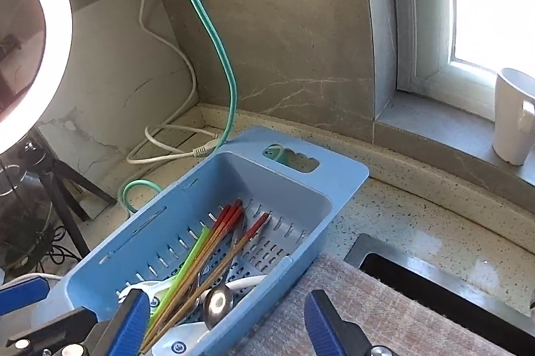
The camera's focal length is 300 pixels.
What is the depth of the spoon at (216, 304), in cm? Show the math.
True size ~ 4.1 cm
Opposite edges: (203, 318), (231, 290)
Size in the image = sqrt((231 - 203)**2 + (318 - 290)**2) = 40 px
Distance from the camera = focal length * true size / size in the image = 300 * 4.1 / 40 = 30.8 cm
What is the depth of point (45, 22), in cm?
22.5
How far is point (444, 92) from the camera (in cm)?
31.2
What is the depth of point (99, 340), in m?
0.082
